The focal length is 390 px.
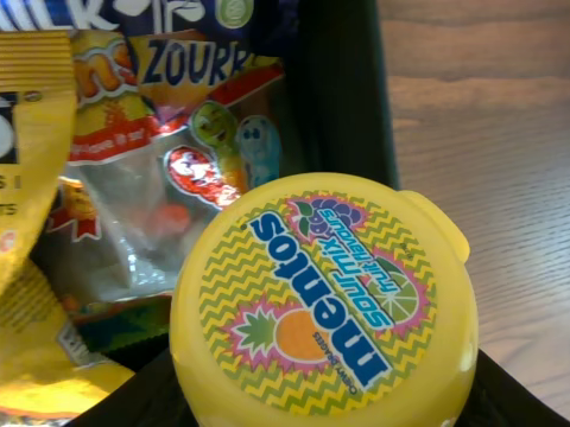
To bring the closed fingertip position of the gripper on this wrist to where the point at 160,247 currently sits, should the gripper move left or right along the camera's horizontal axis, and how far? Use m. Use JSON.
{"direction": "left", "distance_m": 0.050}

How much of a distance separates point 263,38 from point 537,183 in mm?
198

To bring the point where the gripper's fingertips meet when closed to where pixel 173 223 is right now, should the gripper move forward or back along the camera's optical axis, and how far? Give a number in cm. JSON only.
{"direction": "forward", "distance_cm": 4.7}

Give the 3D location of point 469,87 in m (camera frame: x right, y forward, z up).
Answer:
(0.096, 0.192, 0.066)

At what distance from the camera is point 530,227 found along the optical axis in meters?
0.237

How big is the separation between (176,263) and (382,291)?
0.095 m

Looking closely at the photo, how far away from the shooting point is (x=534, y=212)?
0.765 ft

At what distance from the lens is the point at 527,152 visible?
215mm

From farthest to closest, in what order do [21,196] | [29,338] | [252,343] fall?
1. [29,338]
2. [21,196]
3. [252,343]

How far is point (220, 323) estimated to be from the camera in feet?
0.211

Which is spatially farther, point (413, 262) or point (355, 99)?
point (355, 99)

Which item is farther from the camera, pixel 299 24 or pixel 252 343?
pixel 299 24

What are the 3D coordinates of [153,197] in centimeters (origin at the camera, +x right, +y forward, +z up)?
(-4.4, 13.5, 0.5)

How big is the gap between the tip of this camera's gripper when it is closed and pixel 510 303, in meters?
0.223

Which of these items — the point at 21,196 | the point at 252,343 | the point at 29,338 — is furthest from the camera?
the point at 29,338

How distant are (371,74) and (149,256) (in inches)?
3.64

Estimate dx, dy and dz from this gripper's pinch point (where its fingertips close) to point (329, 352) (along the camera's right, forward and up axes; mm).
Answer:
(-1, -36, 12)

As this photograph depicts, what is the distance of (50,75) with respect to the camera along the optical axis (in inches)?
4.15

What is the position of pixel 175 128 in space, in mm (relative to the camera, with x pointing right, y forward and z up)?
(-38, 138, 29)

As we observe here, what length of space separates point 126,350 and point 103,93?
105mm

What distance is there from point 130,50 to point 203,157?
4.1cm

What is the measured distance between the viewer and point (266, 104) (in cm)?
14.8

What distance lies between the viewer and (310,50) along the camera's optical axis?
136 mm

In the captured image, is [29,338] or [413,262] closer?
[413,262]

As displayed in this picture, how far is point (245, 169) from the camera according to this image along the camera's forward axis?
148 mm

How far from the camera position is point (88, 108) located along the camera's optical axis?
118 millimetres
